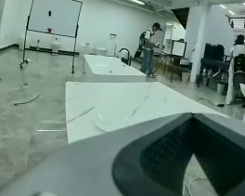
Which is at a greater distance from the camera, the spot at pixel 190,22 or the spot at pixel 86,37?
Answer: The spot at pixel 86,37.
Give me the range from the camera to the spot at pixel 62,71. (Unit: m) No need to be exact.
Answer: 3.7 m.
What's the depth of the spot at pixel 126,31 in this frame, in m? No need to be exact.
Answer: 5.3 m.
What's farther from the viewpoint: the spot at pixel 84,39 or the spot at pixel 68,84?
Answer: The spot at pixel 84,39.
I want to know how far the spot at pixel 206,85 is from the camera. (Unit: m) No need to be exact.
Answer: 3.7 m.
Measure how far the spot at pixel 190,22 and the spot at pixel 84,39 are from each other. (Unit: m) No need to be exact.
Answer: 4.0 m.
